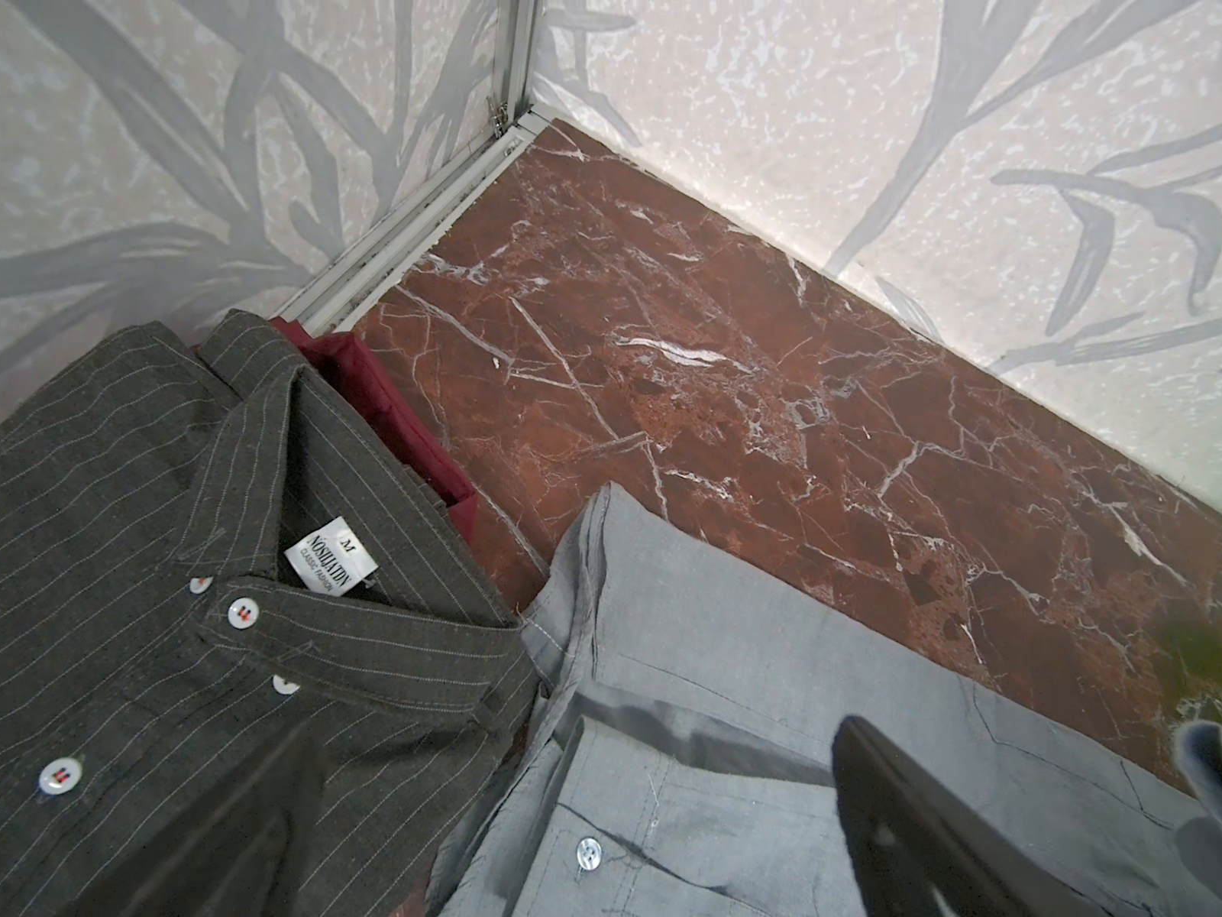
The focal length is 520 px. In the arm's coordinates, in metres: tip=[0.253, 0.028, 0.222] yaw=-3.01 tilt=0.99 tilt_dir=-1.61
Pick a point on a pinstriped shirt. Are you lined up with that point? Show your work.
Pinstriped shirt: pixel (39, 641)
Spot straight below the gripper: (485, 760)
Error right in the picture ~ -0.178 m
Error up in the picture ~ 0.041 m
Picture right, in the arm's axes = (cos(yaw), sin(yaw)) = (cos(-3.01), sin(-3.01)) = (-0.991, -0.131)
Picture up, in the arm's axes = (-sin(yaw), cos(yaw)) = (0.131, -0.991)
Move = error right * picture right + error up * picture up = -0.178 * (-0.991, -0.131) + 0.041 * (0.131, -0.991) = (0.182, -0.017) m
New position = tip + move = (0.253, 0.028) + (0.182, -0.017) = (0.435, 0.011) m
Length of the move = sqrt(0.182**2 + (-0.017)**2) = 0.183 m
Lined up (within 0.02 m)? 0.183 >= 0.02, so no
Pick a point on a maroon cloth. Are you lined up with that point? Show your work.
Maroon cloth: pixel (339, 354)
Spot straight below the gripper: (485, 760)
Error right in the picture ~ -0.104 m
Error up in the picture ~ 0.207 m
Picture right, in the arm's axes = (cos(yaw), sin(yaw)) = (cos(-3.01), sin(-3.01)) = (-0.991, -0.131)
Picture up, in the arm's axes = (-sin(yaw), cos(yaw)) = (0.131, -0.991)
Move = error right * picture right + error up * picture up = -0.104 * (-0.991, -0.131) + 0.207 * (0.131, -0.991) = (0.130, -0.192) m
New position = tip + move = (0.253, 0.028) + (0.130, -0.192) = (0.383, -0.164) m
Length of the move = sqrt(0.130**2 + (-0.192)**2) = 0.232 m
Lined up (within 0.02 m)? 0.232 >= 0.02, so no
